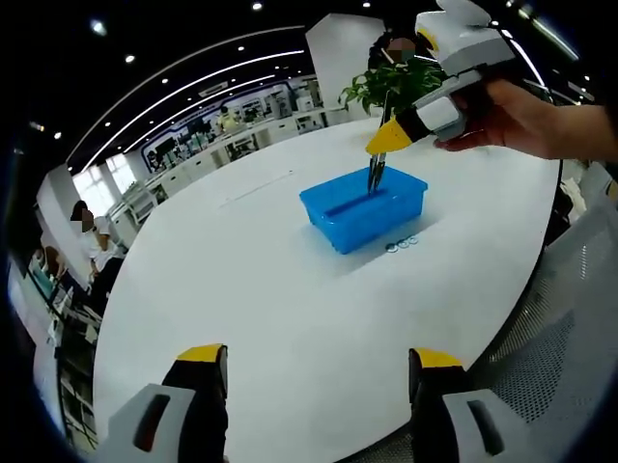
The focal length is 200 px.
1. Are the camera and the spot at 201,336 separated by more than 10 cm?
Yes
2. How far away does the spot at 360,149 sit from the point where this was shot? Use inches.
Approximately 23.5 in.
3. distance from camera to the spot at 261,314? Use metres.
Somewhere near 0.228 m.
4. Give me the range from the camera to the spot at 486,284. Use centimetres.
Its depth is about 18.1 cm.
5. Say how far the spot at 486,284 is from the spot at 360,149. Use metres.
Around 0.560 m.
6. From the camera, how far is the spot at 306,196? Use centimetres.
The camera is 31.0 cm from the spot at 306,196.
